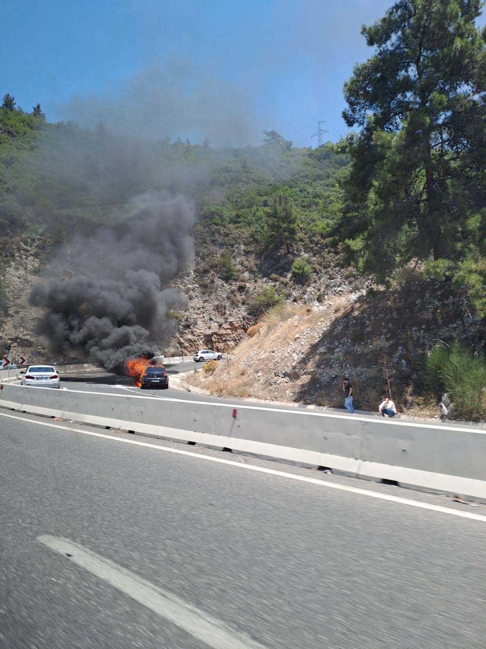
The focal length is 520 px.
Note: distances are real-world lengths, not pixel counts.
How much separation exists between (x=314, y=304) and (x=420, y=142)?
26.3 metres

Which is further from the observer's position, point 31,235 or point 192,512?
point 31,235

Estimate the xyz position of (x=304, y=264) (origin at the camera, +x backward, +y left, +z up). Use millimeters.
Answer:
(-52844, -6313, 6148)

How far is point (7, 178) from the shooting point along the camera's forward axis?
5988cm

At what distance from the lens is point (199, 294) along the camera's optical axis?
56.6 metres

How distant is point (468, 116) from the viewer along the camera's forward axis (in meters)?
20.0

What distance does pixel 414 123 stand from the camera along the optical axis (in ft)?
62.8

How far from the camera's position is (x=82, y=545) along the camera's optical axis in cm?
426

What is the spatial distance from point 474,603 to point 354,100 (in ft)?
75.5

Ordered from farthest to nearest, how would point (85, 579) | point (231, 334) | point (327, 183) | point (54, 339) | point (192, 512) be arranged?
point (327, 183) > point (231, 334) > point (54, 339) > point (192, 512) > point (85, 579)

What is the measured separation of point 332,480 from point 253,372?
69.4ft

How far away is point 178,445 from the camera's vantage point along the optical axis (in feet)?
30.7

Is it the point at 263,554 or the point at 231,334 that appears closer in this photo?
the point at 263,554

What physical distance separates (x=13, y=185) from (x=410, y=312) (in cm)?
5150

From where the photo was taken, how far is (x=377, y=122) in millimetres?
22219

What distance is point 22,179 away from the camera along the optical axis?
197ft

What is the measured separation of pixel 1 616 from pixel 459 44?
22.5 metres

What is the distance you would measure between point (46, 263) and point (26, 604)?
56836 millimetres

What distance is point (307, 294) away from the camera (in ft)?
168

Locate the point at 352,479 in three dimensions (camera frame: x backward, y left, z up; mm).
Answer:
(-6531, -1389, -1957)

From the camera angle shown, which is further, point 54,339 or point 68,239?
point 68,239

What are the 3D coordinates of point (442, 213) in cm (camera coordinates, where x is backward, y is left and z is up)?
(-1977, -764, 425)

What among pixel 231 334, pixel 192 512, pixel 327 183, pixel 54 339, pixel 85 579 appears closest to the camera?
pixel 85 579
